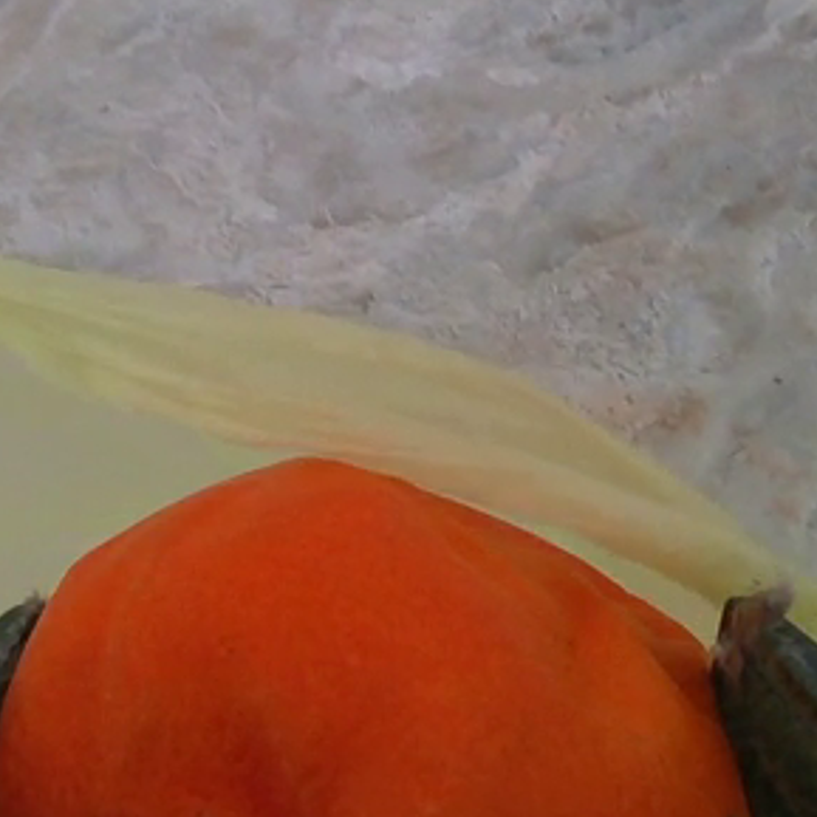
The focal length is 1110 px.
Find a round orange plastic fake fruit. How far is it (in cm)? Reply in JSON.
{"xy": [354, 699], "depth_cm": 7.6}
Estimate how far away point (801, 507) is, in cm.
27.0
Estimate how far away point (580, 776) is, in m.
0.072
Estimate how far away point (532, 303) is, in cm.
32.1
